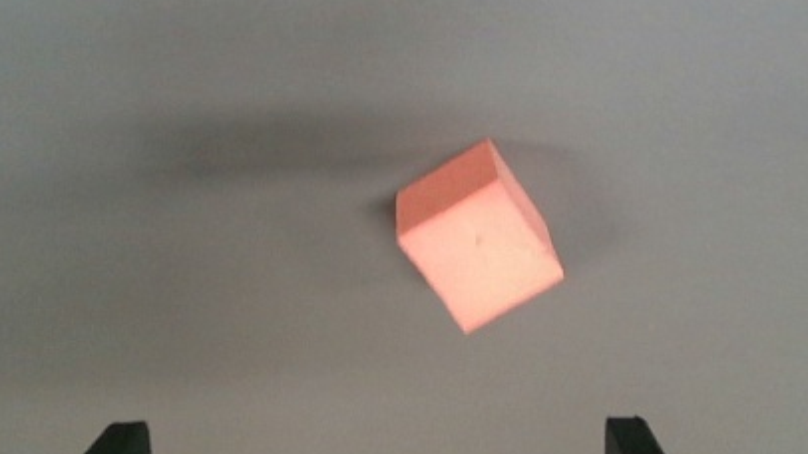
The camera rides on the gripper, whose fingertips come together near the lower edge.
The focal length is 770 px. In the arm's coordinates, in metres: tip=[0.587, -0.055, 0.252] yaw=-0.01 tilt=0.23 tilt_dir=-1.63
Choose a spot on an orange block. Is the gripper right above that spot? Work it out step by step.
Orange block: pixel (478, 237)
Going straight down, the gripper lands at: (410, 100)
Gap right in the picture ≈ 0.034 m
Gap up in the picture ≈ -0.054 m
Picture right, in the arm's axes = (cos(yaw), sin(yaw)) = (cos(-0.01), sin(-0.01)) = (1.000, -0.010)
Picture up, in the arm's axes = (-sin(yaw), cos(yaw)) = (0.010, 1.000)
Move = gap right × picture right + gap up × picture up = 0.034 × (1.000, -0.010) + (-0.054) × (0.010, 1.000) = (0.033, -0.054) m
New position = tip + move = (0.587, -0.055) + (0.033, -0.054) = (0.620, -0.109) m
Distance to move = √(0.033² + (-0.054)²) = 0.063 m
Lined up (within 0.02 m)? 0.063 ≥ 0.02, so no
